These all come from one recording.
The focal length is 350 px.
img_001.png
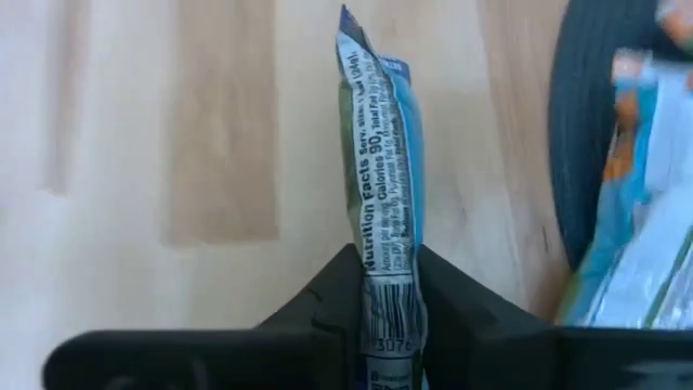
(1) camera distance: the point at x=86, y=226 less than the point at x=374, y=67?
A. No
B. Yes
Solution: A
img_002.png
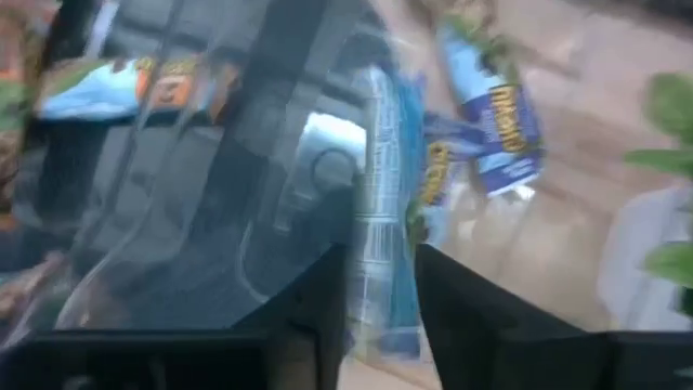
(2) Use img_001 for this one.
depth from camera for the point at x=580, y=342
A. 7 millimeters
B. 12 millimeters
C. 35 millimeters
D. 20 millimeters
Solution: C
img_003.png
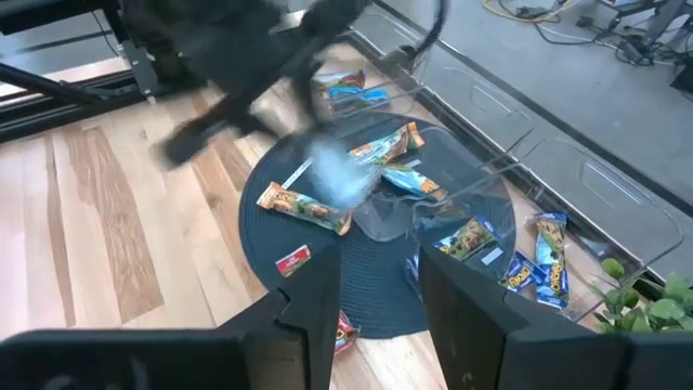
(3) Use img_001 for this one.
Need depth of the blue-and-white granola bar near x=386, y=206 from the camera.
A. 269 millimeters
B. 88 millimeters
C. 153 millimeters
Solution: B
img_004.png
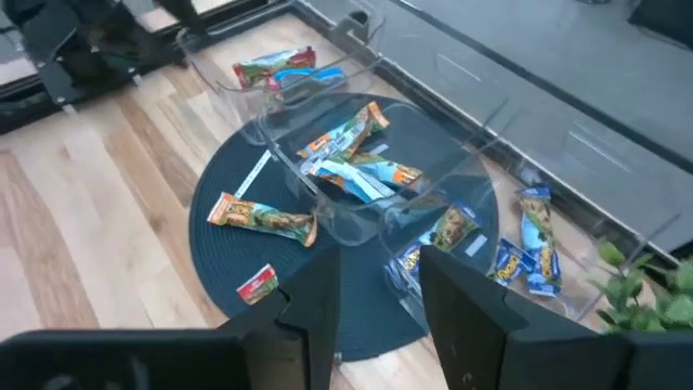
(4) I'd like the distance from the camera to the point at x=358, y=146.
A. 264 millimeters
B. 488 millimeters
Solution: B
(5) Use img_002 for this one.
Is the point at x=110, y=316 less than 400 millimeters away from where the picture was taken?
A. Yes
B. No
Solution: A
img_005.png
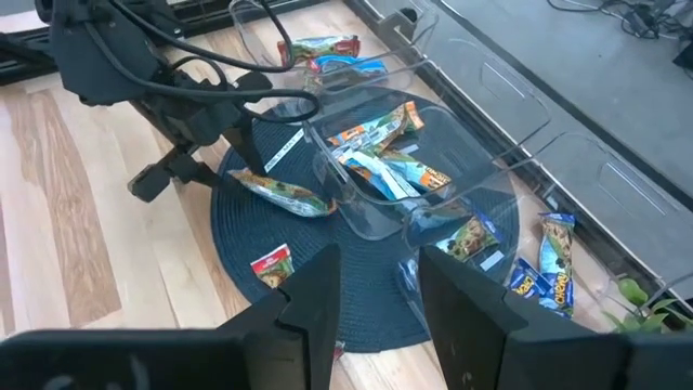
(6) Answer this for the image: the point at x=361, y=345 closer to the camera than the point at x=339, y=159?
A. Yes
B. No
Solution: A
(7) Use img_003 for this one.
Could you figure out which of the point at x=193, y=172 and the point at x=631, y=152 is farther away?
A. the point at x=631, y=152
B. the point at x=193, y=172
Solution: A
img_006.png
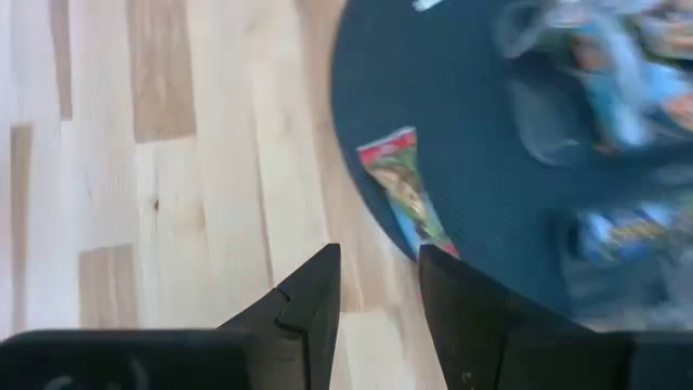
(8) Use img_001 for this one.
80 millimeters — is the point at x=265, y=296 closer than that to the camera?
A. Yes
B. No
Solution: B
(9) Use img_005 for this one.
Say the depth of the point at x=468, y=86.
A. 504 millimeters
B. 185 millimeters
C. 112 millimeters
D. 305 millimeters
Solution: A
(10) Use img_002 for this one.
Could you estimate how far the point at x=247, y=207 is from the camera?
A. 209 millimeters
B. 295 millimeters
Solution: A
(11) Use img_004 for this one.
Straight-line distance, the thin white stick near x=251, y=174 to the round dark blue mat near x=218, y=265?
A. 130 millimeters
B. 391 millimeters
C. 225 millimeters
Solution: A
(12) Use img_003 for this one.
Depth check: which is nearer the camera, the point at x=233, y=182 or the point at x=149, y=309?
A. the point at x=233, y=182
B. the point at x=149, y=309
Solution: B
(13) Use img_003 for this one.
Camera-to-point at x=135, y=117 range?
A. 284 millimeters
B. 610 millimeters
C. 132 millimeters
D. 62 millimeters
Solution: B
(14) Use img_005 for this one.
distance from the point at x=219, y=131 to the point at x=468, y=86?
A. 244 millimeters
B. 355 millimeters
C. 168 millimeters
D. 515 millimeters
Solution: B
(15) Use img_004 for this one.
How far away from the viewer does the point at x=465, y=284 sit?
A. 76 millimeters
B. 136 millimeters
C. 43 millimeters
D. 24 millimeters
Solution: A
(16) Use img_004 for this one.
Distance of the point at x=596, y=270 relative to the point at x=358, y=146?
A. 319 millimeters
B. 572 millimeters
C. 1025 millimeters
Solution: A
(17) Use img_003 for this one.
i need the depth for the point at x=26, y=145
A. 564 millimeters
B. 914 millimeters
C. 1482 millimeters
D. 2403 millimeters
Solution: A
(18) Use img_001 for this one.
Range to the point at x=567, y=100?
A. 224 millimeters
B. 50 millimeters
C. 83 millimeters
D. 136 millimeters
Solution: D
